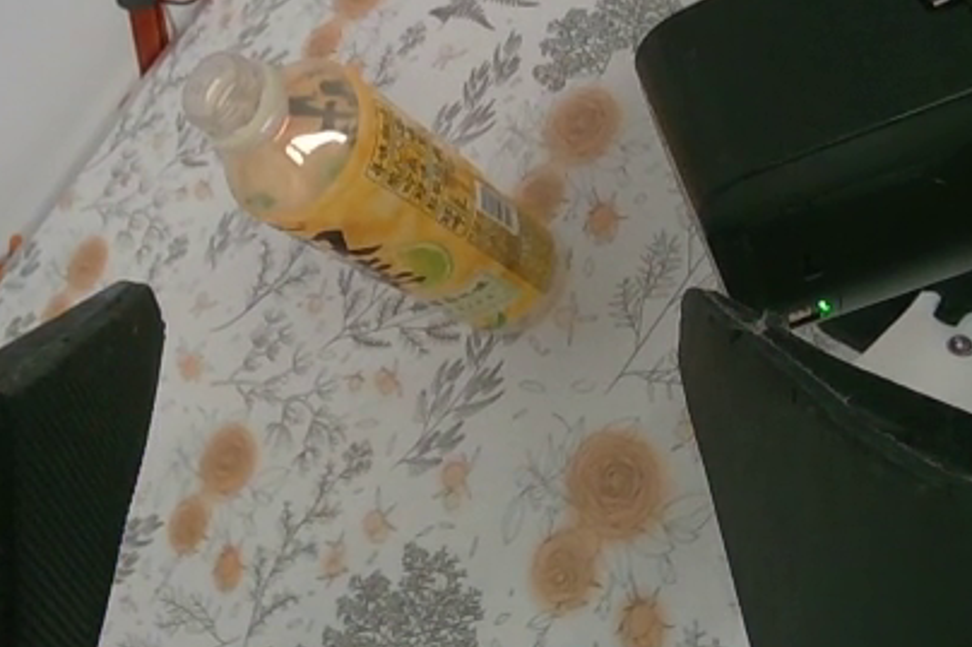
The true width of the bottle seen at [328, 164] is 5.6 cm.
